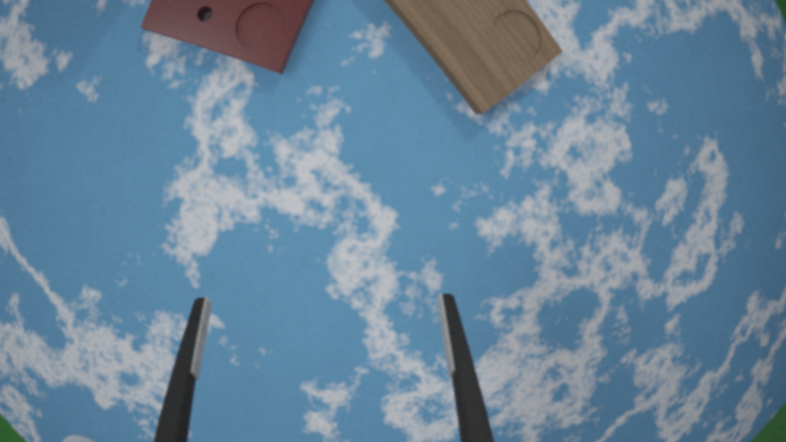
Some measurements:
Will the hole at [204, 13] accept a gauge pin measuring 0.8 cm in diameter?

yep

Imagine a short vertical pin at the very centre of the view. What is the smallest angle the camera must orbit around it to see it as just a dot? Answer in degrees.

14

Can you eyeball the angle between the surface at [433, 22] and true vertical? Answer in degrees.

90

